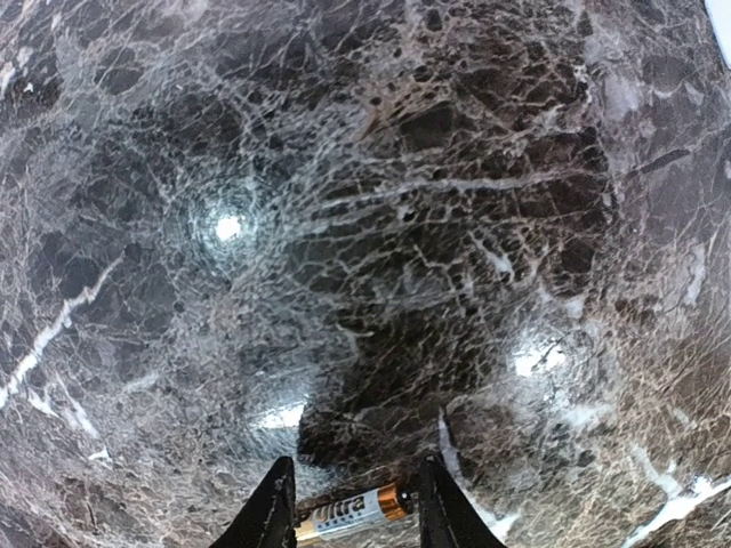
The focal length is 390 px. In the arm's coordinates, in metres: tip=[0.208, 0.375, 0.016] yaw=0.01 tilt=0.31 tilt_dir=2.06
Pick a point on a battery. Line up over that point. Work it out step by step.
Battery: at (390, 502)
Going straight down, the gripper lands at: (358, 464)
Error right in the image ≈ 0.010 m
Error up in the image ≈ -0.008 m
Image right, in the arm's axes = (cos(yaw), sin(yaw)) = (cos(0.01), sin(0.01)) = (1.000, 0.010)
Image up, in the arm's axes = (-sin(yaw), cos(yaw)) = (-0.010, 1.000)
Move = error right × image right + error up × image up = 0.010 × (1.000, 0.010) + (-0.008) × (-0.010, 1.000) = (0.010, -0.008) m
Goal = tip + move = (0.208, 0.375) + (0.010, -0.008) = (0.218, 0.367) m
Distance to move = √(0.010² + (-0.008)²) = 0.013 m
Already lined up (within 0.02 m)? 0.013 < 0.02, so yes
